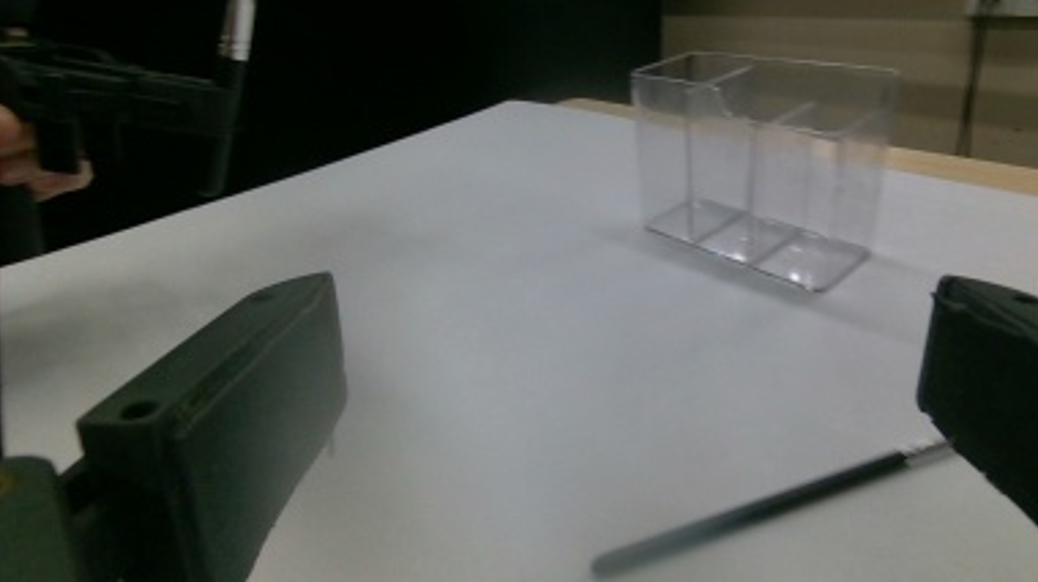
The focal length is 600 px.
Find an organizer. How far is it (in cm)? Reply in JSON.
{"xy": [763, 129], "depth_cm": 28.4}
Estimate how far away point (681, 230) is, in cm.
35.7
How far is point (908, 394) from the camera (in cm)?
23.5
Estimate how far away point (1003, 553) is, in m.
0.176
